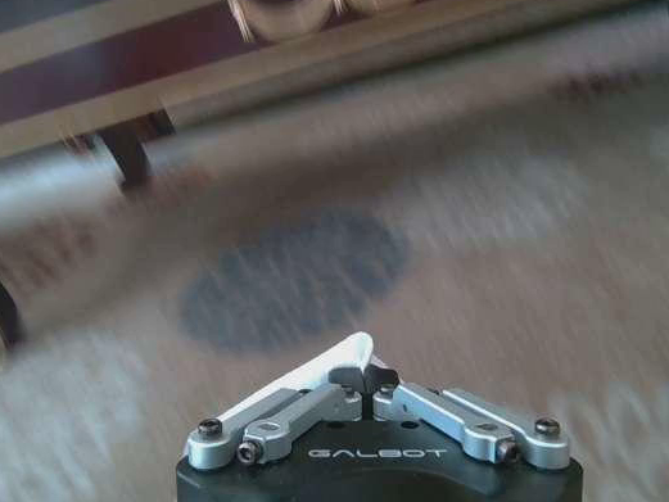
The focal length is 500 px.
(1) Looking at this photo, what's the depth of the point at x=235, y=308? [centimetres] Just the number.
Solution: 78.8
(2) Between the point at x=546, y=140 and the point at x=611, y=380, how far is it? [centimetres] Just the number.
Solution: 62.9
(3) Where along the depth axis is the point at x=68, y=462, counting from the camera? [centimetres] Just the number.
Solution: 59.9
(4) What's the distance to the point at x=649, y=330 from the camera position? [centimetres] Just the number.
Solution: 53.1
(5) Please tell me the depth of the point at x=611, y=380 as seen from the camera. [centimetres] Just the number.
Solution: 49.2
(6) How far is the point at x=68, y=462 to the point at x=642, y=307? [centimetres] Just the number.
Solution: 69.9
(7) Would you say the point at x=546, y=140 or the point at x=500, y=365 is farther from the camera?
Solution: point at x=546, y=140
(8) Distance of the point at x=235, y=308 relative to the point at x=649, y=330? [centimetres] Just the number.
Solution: 55.5
